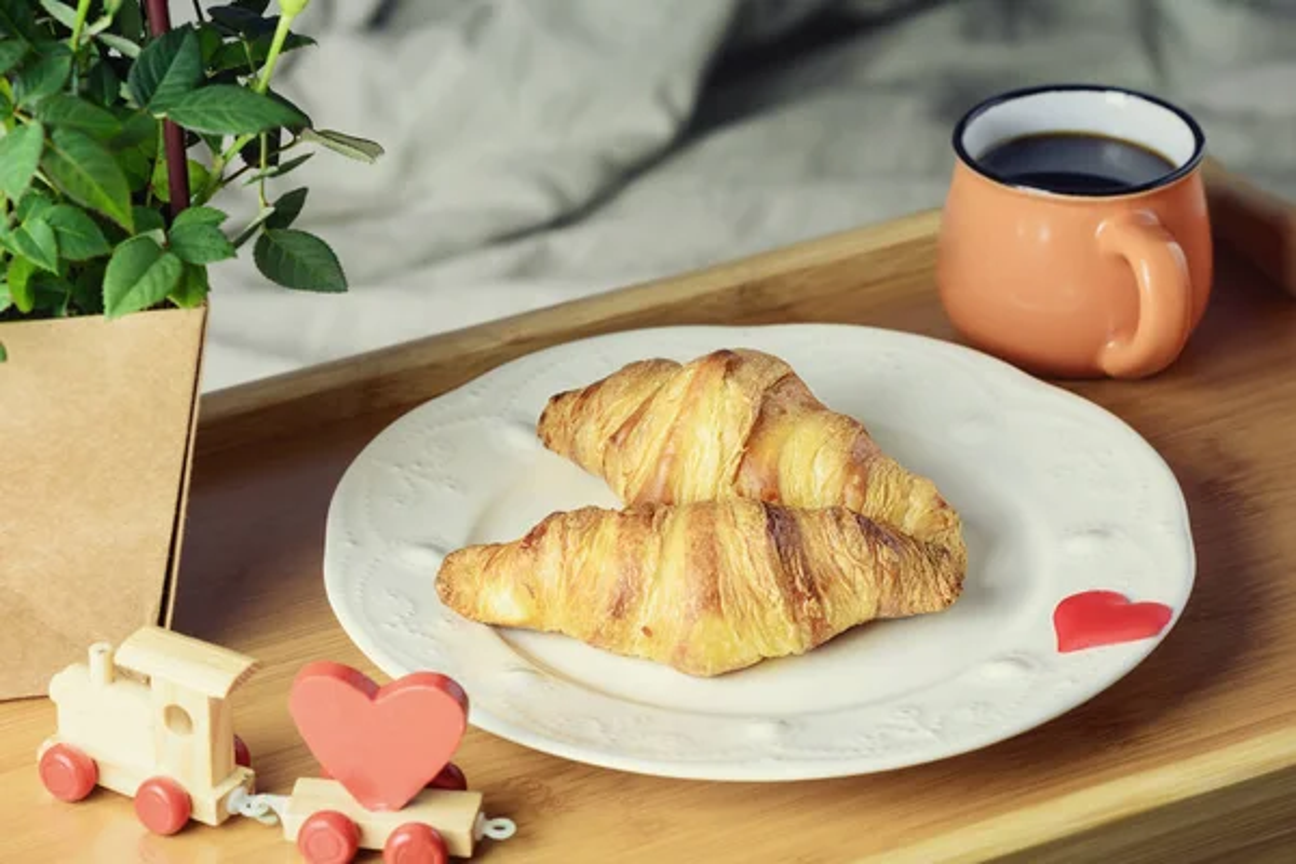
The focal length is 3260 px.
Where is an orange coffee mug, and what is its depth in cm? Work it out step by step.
Position in the image: (1076, 232)
Edge pixels: (1065, 85), (1087, 376)
Size in the image = sqrt((1087 - 1065)^2 + (376 - 85)^2) = 292 px
Real size ≈ 9.6 cm
Distance from the camera = focal length * real size / size in the image = 3260 * 9.6 / 292 = 107.2 cm
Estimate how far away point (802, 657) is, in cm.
91.5
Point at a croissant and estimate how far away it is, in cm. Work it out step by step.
Position in the image: (700, 582)
Edge pixels: (437, 582), (960, 577)
Size in the image = sqrt((960 - 437)^2 + (582 - 577)^2) = 523 px
Real size ≈ 14.5 cm
Distance from the camera = focal length * real size / size in the image = 3260 * 14.5 / 523 = 90.4 cm
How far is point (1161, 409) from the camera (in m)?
1.064
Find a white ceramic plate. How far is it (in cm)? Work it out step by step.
Position in the image: (817, 700)
Edge pixels: (325, 571), (1193, 558)
Size in the image = sqrt((1193 - 325)^2 + (571 - 558)^2) = 868 px
Real size ≈ 25.2 cm
Distance from the camera = focal length * real size / size in the image = 3260 * 25.2 / 868 = 94.6 cm
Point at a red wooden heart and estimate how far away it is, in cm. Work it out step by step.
Position in the image: (379, 729)
Edge pixels: (288, 705), (456, 748)
Size in the image = sqrt((456 - 288)^2 + (748 - 705)^2) = 173 px
Real size ≈ 4.5 cm
Distance from the camera = focal length * real size / size in the image = 3260 * 4.5 / 173 = 84.8 cm
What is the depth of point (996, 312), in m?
1.074
